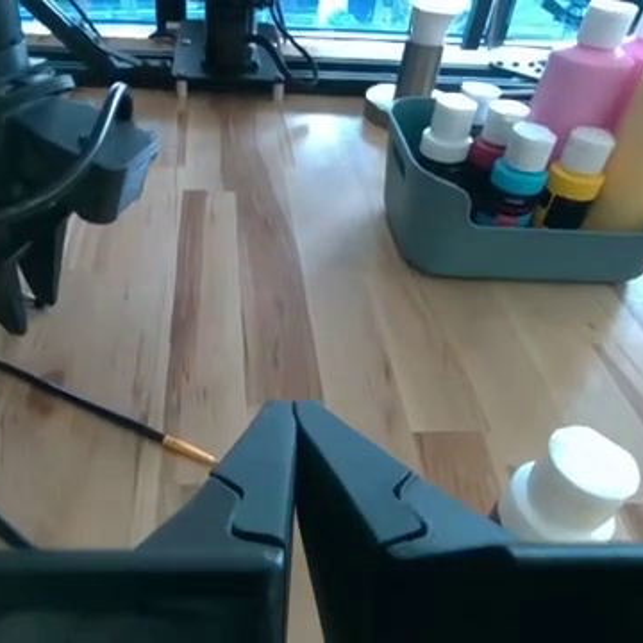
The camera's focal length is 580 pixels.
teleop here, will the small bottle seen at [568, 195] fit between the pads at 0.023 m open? No
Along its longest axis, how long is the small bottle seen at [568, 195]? Roughly 0.07 m
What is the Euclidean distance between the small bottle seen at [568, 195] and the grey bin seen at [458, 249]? Roughly 0.08 m
